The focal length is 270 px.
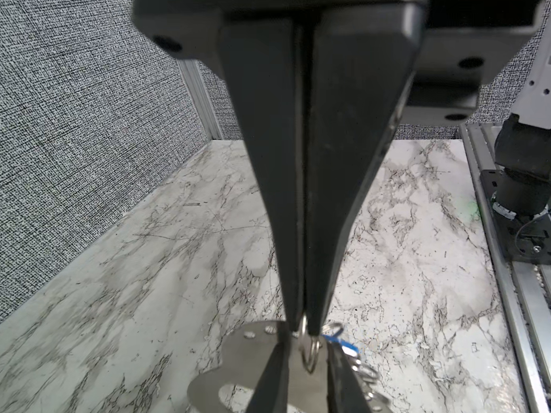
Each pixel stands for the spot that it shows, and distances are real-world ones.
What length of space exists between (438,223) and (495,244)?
7.9 cm

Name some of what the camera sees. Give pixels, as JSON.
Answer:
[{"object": "blue key", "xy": [342, 342]}, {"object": "small split ring", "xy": [308, 353]}]

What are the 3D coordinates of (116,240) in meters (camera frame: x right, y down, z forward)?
(-0.311, 0.064, 0.569)

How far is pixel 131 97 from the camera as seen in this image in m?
0.69

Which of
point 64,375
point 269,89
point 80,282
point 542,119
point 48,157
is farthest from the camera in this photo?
point 48,157

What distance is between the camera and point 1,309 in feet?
1.65

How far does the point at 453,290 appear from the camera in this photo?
31.5 centimetres

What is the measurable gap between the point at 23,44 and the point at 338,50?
0.68m

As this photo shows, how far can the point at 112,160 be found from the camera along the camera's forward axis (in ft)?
2.15

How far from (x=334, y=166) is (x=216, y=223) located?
1.615 ft

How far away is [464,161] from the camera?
0.50m

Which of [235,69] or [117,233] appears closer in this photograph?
[235,69]

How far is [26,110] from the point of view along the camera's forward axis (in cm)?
52.5

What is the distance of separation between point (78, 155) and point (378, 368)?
0.66m

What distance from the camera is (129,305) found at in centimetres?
43.3

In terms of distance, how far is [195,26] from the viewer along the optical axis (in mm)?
67

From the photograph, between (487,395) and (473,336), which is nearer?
(487,395)

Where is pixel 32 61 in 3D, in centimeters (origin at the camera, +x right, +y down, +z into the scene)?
(-42.6, -24.2, 52.7)
